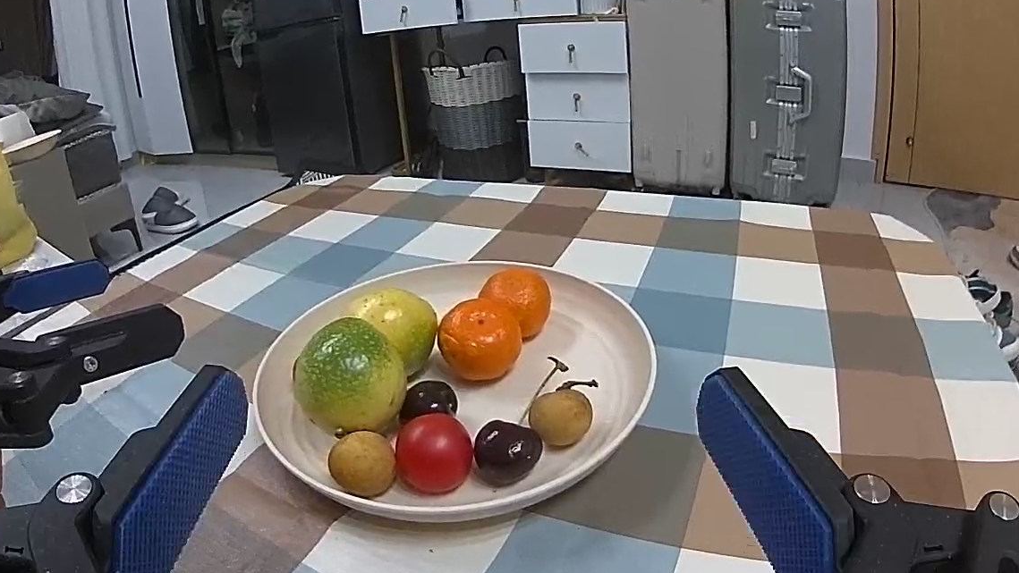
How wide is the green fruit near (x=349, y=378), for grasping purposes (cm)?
4.8 cm.
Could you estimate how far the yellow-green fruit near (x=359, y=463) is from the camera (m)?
0.195 m.
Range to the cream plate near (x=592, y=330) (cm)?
29.8 cm.
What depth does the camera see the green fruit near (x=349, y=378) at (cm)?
21.0 cm.
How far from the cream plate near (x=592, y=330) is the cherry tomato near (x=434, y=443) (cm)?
13.1 cm.
